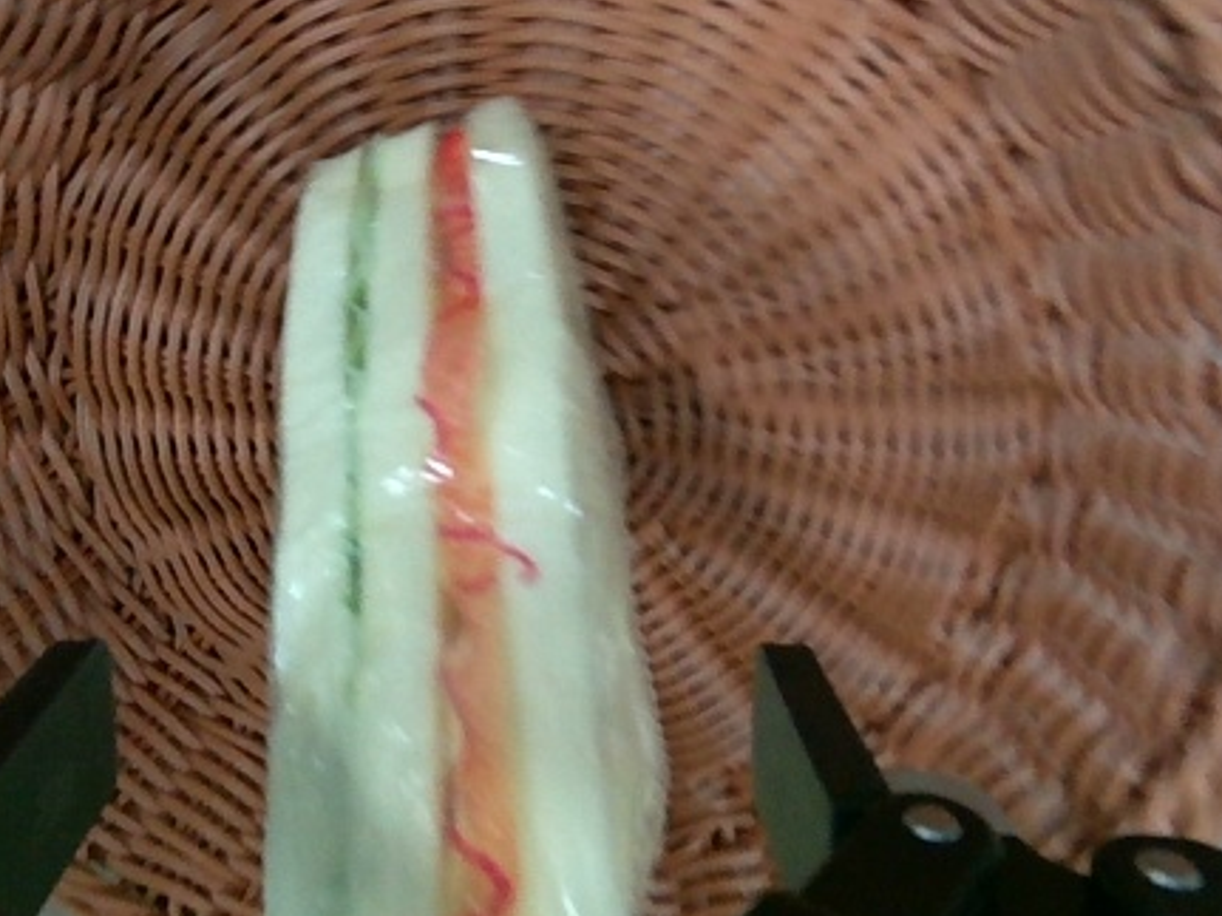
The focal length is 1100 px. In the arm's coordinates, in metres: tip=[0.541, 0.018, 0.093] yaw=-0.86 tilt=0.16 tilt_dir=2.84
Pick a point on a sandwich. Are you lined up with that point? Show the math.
Sandwich: pixel (452, 579)
Spot straight below the gripper: (442, 661)
Gap right in the image ≈ 0.001 m
Gap up in the image ≈ 0.012 m
Image right, in the arm's axes = (cos(yaw), sin(yaw)) = (cos(-0.86), sin(-0.86)) = (0.652, -0.758)
Image up, in the arm's axes = (-sin(yaw), cos(yaw)) = (0.758, 0.652)
Move = gap right × image right + gap up × image up = 0.001 × (0.652, -0.758) + 0.012 × (0.758, 0.652) = (0.010, 0.007) m
New position = tip + move = (0.541, 0.018) + (0.010, 0.007) = (0.551, 0.025) m
Distance to move = √(0.010² + 0.007²) = 0.012 m
Lined up (within 0.02 m)? 0.012 < 0.02, so yes
